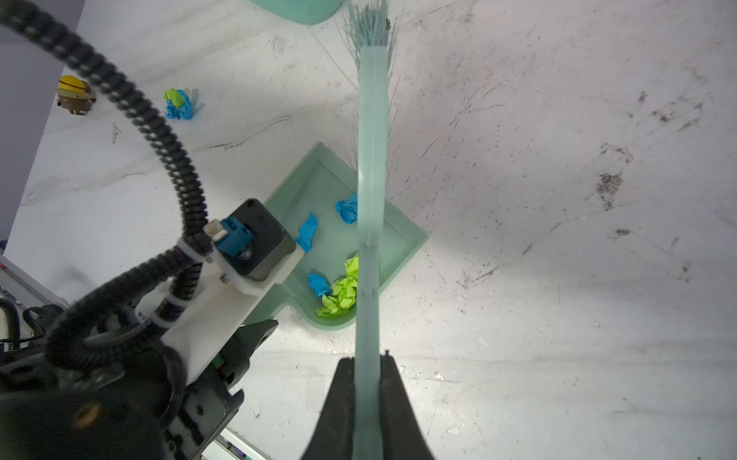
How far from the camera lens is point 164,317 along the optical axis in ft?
0.384

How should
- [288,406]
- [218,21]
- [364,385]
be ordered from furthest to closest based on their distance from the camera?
[218,21] → [288,406] → [364,385]

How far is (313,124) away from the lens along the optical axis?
0.281 metres

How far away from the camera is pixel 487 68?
0.236m

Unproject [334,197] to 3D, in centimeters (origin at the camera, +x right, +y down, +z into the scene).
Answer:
(-3.0, -2.4, 26.6)

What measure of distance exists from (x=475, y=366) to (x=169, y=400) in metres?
0.212

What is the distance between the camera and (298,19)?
0.929ft

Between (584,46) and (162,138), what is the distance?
30.7 centimetres

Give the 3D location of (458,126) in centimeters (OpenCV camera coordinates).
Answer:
(8.7, -8.3, 23.8)

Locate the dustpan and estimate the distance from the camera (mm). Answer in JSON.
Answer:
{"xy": [331, 239], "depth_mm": 262}

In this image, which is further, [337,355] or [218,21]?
[218,21]

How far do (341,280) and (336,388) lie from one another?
0.175 m

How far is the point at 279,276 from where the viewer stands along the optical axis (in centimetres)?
15.9

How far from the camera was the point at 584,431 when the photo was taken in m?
0.191

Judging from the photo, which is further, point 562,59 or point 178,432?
point 562,59

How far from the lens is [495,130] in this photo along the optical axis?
0.229 metres

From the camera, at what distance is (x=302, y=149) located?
0.925 ft

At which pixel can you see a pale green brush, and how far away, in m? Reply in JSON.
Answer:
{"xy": [372, 119], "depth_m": 0.087}

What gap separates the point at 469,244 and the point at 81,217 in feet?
1.729
